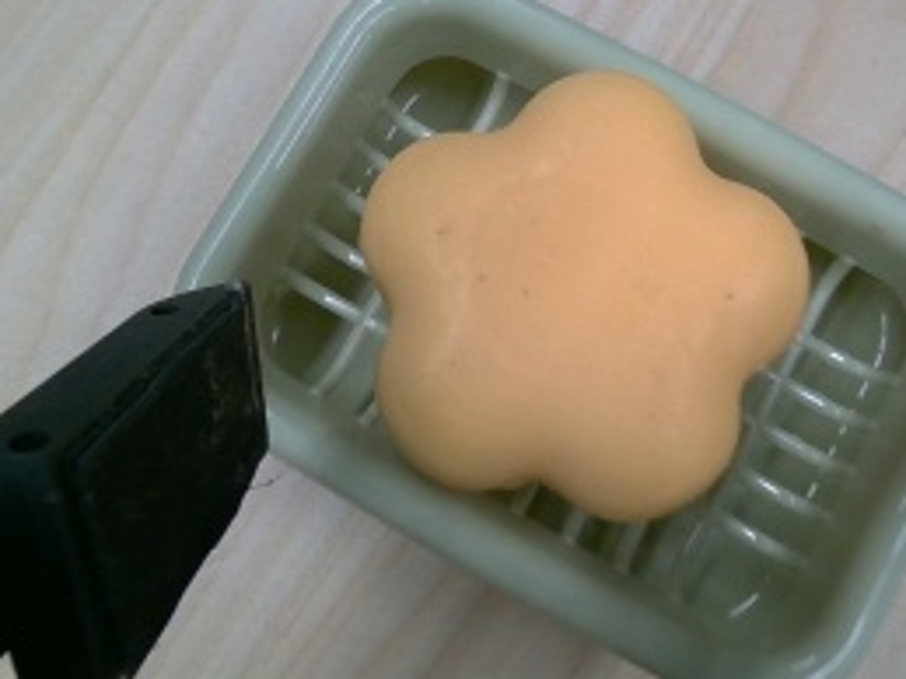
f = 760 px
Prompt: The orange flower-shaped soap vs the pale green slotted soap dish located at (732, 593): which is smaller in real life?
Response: the orange flower-shaped soap

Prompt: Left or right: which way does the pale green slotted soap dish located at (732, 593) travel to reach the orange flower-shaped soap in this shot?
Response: left

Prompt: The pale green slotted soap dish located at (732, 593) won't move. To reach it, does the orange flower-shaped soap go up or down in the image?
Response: down

